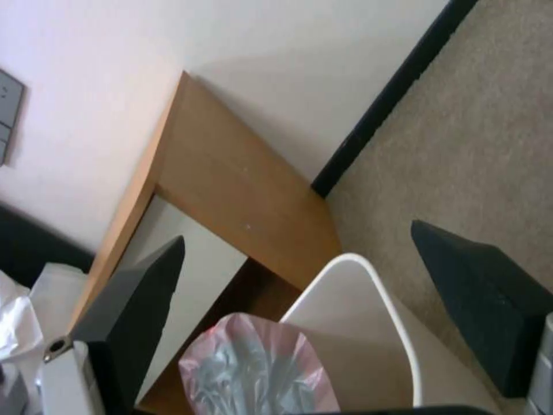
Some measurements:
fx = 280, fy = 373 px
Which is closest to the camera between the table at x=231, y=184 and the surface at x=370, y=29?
table at x=231, y=184
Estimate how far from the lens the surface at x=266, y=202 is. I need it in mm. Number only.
525
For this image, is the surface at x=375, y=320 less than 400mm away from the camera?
yep
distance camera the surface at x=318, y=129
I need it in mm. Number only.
703
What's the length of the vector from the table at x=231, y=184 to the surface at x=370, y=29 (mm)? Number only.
407
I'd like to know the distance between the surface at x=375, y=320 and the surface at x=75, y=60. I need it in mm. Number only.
653
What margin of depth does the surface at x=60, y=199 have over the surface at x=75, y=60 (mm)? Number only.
131
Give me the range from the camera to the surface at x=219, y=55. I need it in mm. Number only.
592
